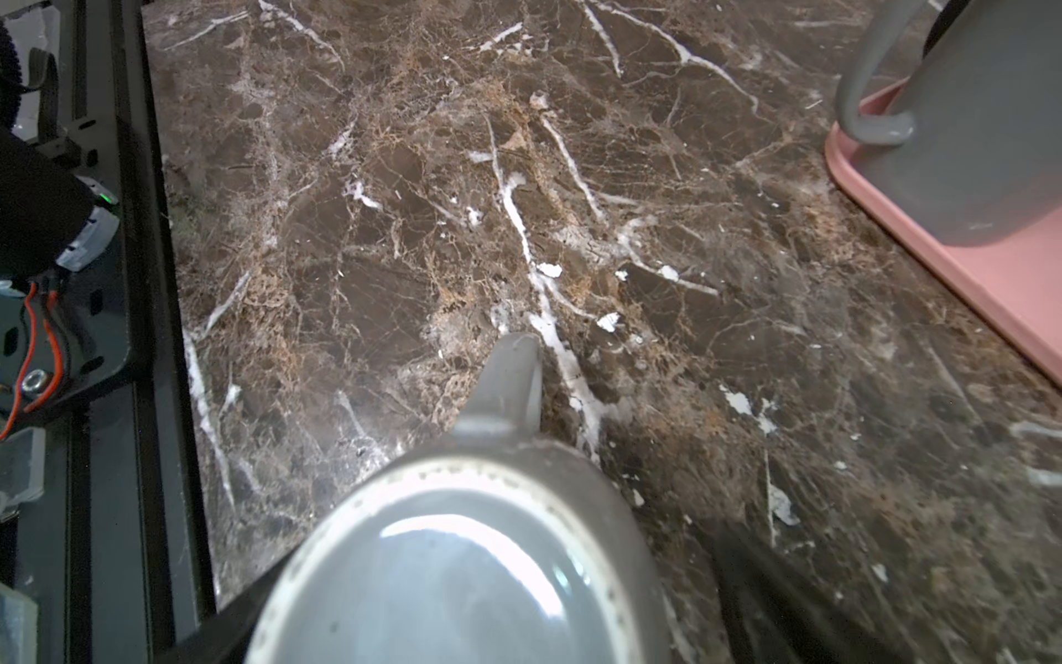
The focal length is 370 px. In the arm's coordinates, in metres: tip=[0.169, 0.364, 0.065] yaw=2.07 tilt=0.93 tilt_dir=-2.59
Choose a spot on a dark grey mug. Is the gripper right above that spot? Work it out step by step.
Dark grey mug: pixel (960, 153)
Going straight down, the gripper lands at: (537, 534)
Gap right in the picture ≈ 0.172 m
Gap up in the picture ≈ 0.126 m
Picture right, in the arm's axes = (cos(yaw), sin(yaw)) = (cos(2.07), sin(2.07)) = (-0.479, 0.878)
Picture up, in the arm's axes = (-sin(yaw), cos(yaw)) = (-0.878, -0.479)
Move = gap right × picture right + gap up × picture up = 0.172 × (-0.479, 0.878) + 0.126 × (-0.878, -0.479) = (-0.193, 0.091) m
Target = tip + move = (0.169, 0.364) + (-0.193, 0.091) = (-0.024, 0.455) m
Length of the move = √((-0.193)² + 0.091²) = 0.213 m
Lined up (within 0.02 m)? 0.213 ≥ 0.02, so no
